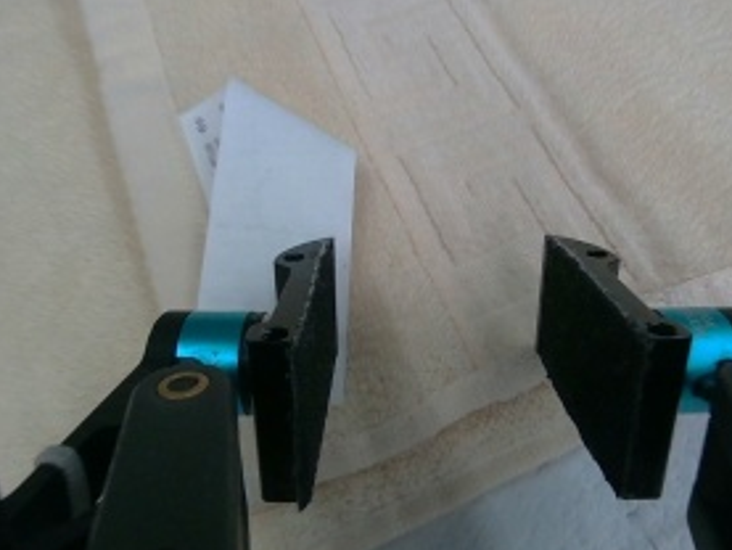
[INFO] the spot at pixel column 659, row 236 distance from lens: 124 mm
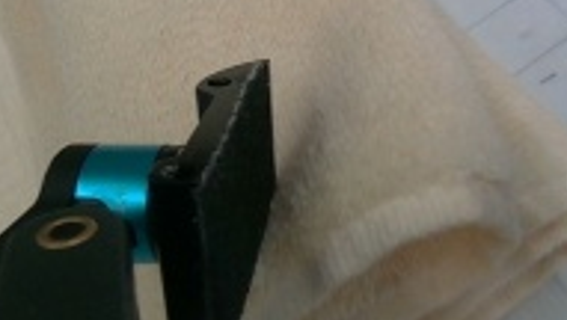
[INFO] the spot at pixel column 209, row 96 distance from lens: 95 mm
